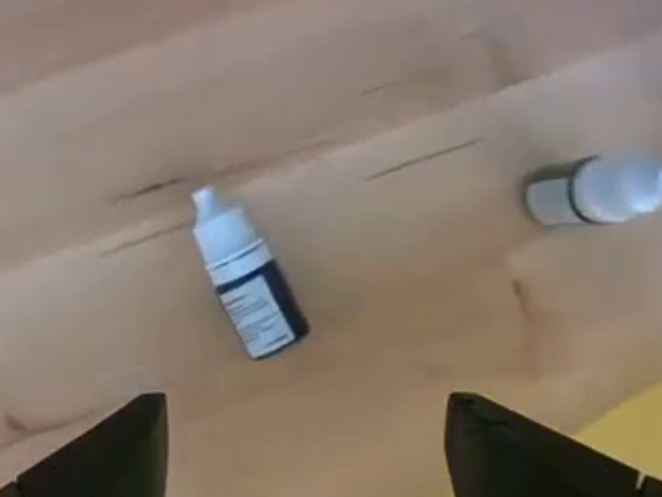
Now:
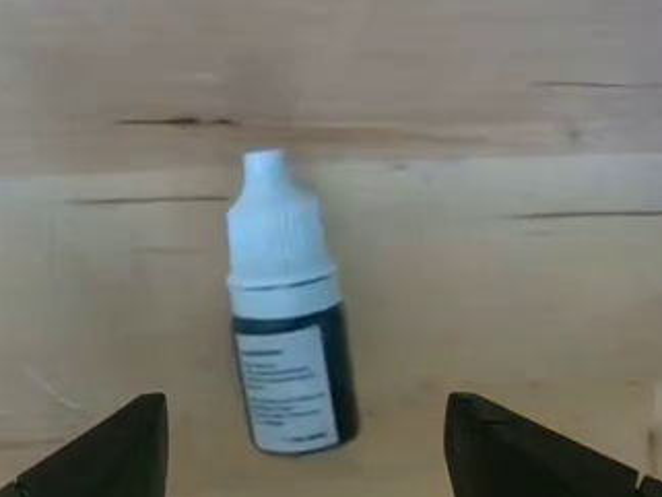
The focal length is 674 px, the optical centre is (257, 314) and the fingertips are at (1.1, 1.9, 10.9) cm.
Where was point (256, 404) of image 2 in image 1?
[242, 331]
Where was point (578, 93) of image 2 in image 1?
[384, 92]
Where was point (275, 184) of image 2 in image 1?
[213, 205]
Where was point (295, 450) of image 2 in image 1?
[271, 350]
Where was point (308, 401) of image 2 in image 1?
[269, 319]
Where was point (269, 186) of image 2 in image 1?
[210, 207]
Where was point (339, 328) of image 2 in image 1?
[276, 272]
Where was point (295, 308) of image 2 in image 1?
[246, 269]
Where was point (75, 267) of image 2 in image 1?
[118, 288]
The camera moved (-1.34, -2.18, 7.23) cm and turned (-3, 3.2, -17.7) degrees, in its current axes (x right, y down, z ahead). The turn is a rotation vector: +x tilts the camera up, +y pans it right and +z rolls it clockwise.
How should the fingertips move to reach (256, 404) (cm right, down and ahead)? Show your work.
Match in image 1: (242, 331)
Lens distortion: small
Without the rotation = (242, 331) rotated by (3, -3.2, 17.7) degrees = (206, 285)
Parallax in y = 285 - 404 = -119 px
Pixels from centre = 285 - 314 = -29 px
Depth = (focal length · move down - pixels from centre · move ahead) / parallax = (674 · (-2.18) - (-29) · 7.23) / (-119) = (-1469.32 - (-209.67)) / (-119) = -1259.65 / (-119) = 10.6 cm
Right of the camera = (x - centre x) · depth / focal length = (256 - 257) · 10.6 / 674 = 0.0 cm
Down from the camera = (y - centre y) · depth / focal length = (404 - 314) · 10.6 / 674 = 1.4 cm
Offset = (right, down, depth) - fingertips = (0.0, 1.4, 10.6) - (1.1, 1.9, 10.9) = (-1.1, -0.5, -0.3) cm
If I closed now, would that point be between the fingertips? yes
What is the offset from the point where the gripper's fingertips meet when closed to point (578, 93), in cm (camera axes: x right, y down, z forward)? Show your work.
Match in image 1: (384, 92)
Lens distortion: small
Without the rotation = (384, 92) rotated by (3, -3.2, 17.7) degrees = (415, 100)
Parallax in x = 415 - 578 = -163 px
Pixels from centre = 415 - 257 = 158 px
Depth = (focal length · move right - pixels from centre · move ahead) / parallax = (674 · (-1.34) - 158 · 7.23) / (-163) = (-903.16 - 1142.34) / (-163) = -2045.5 / (-163) = 12.5 cm
Right of the camera = (x - centre x) · depth / focal length = (578 - 257) · 12.5 / 674 = 6.0 cm
Down from the camera = (y - centre y) · depth / focal length = (93 - 314) · 12.5 / 674 = -4.1 cm
Offset = (right, down, depth) - fingertips = (6.0, -4.1, 12.5) - (1.1, 1.9, 10.9) = (4.9, -6.0, 1.6) cm
If I closed now, would that point be between the fingertips? no
